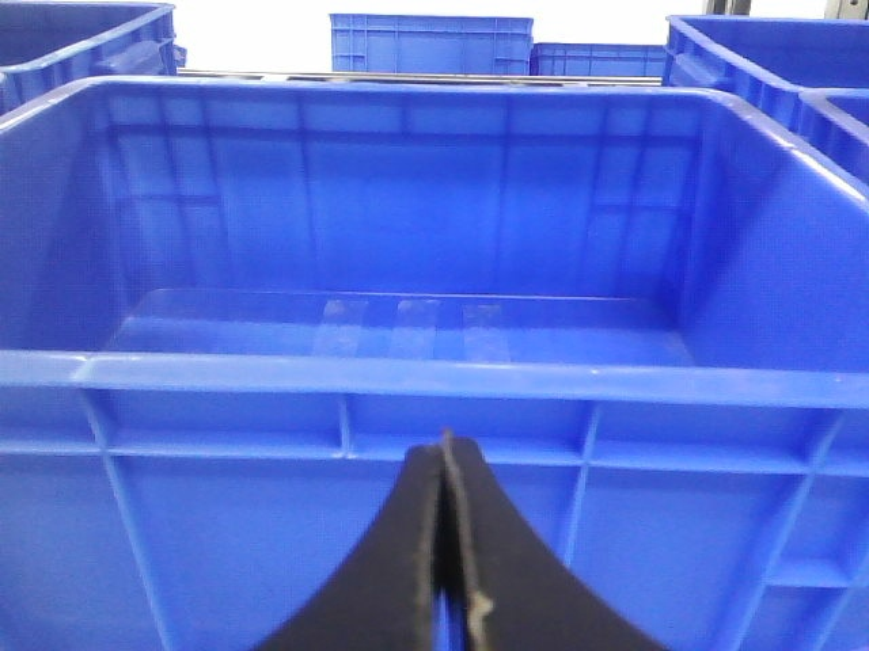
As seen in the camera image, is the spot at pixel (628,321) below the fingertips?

No.

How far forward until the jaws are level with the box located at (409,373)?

About 62 millimeters.

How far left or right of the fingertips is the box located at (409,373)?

Should be 9 millimeters left.

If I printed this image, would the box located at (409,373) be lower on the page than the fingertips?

No.

